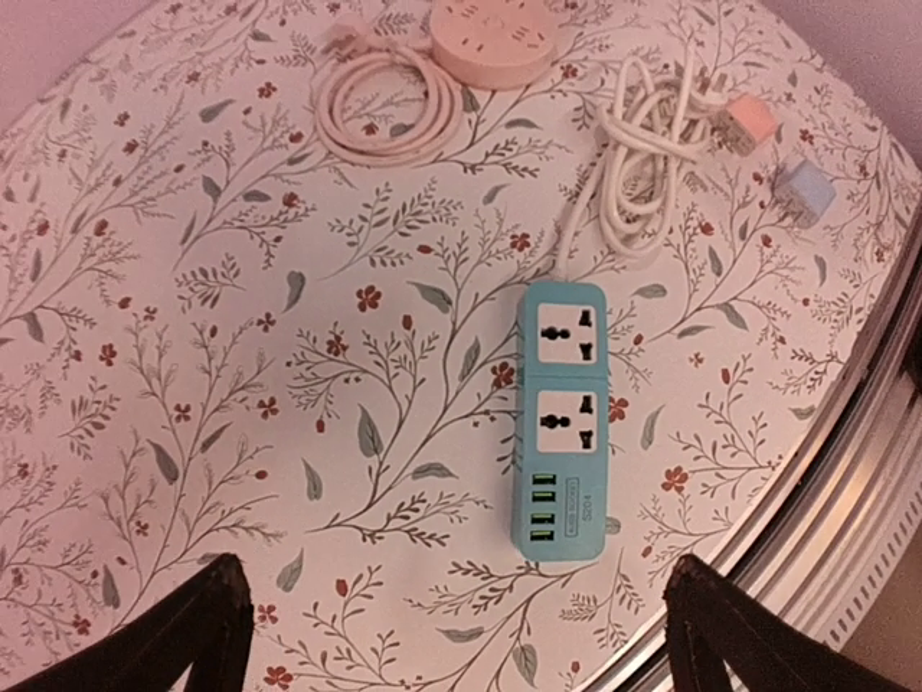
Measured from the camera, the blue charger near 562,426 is 263 mm away.
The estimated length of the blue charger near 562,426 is 157 mm.
